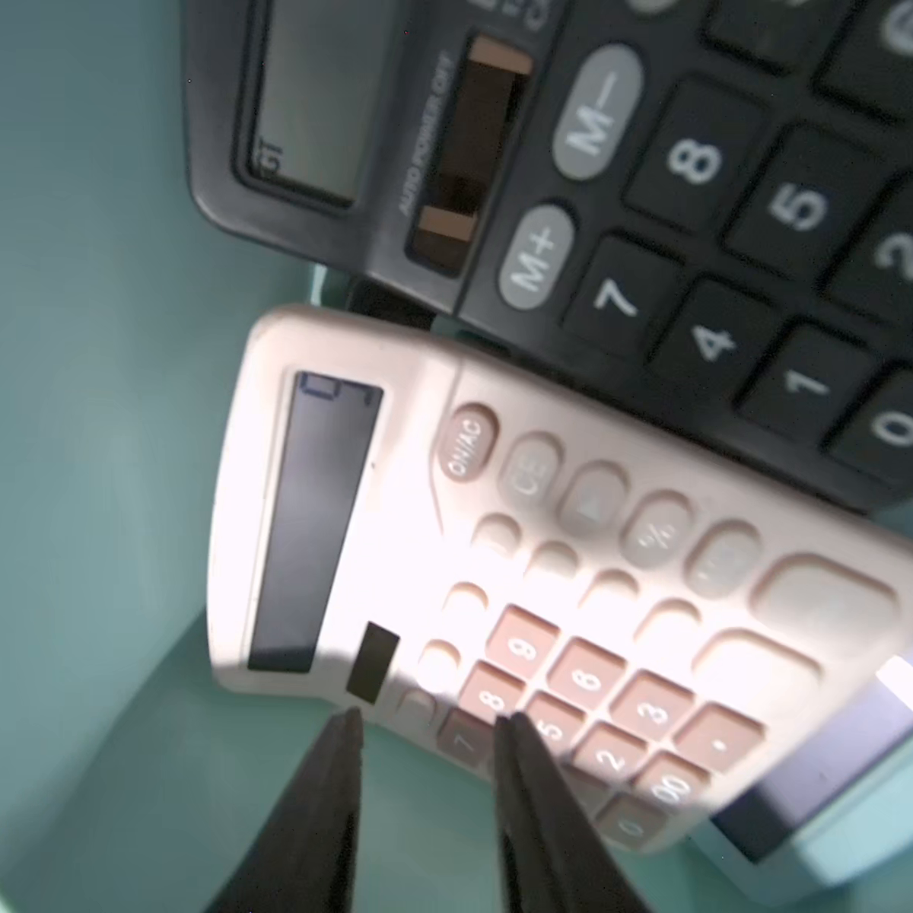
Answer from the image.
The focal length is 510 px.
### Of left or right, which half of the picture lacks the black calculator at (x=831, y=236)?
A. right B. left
B.

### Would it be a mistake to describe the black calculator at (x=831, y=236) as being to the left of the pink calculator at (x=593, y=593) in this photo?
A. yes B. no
A.

